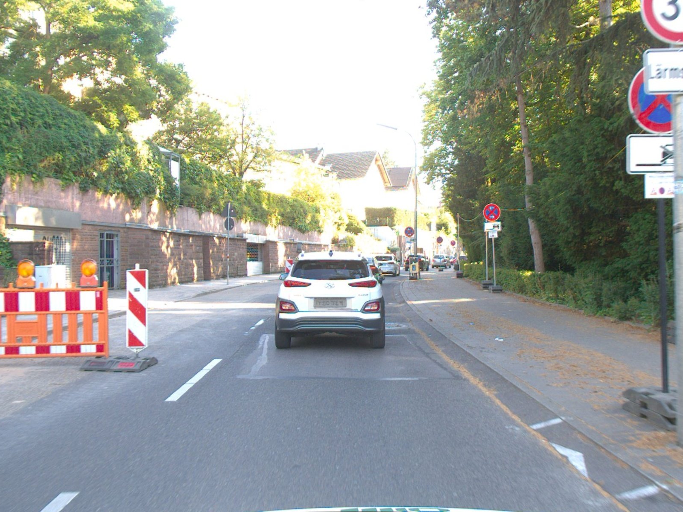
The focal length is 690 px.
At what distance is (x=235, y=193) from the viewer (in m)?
44.7

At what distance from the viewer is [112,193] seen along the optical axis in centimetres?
2609

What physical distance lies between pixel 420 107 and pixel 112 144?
3703 centimetres

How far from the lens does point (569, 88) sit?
14857 mm

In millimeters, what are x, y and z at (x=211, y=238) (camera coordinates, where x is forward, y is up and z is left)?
(37045, 889, 6935)

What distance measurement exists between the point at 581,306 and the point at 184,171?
2453 centimetres

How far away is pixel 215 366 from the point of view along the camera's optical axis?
9.56 m

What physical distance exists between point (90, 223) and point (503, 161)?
19.3 metres

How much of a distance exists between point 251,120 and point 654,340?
134ft

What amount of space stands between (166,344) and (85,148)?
14.2 meters

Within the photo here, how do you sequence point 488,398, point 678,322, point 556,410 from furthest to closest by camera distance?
point 678,322 → point 488,398 → point 556,410

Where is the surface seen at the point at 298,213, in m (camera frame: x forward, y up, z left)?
(59.41, 3.49, 3.67)

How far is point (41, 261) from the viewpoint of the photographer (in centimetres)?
1848

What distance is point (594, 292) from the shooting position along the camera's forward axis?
14.9 meters

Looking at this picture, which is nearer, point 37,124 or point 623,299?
point 623,299

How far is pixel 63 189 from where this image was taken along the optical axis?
22923 millimetres

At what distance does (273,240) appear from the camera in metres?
50.0

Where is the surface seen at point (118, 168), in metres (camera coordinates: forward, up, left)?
(26.54, 3.18, 8.53)

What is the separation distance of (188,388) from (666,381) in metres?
5.34

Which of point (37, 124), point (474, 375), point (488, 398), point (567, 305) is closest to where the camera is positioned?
point (488, 398)

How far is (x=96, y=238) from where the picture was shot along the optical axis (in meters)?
24.9

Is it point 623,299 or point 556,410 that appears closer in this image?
point 556,410
